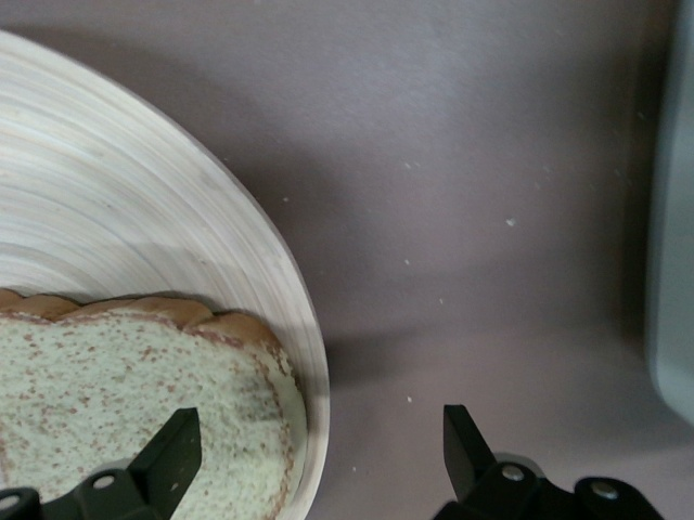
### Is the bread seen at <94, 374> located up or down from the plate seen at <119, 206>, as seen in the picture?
down

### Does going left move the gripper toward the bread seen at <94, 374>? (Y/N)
Y

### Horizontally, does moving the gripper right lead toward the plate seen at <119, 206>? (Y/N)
N

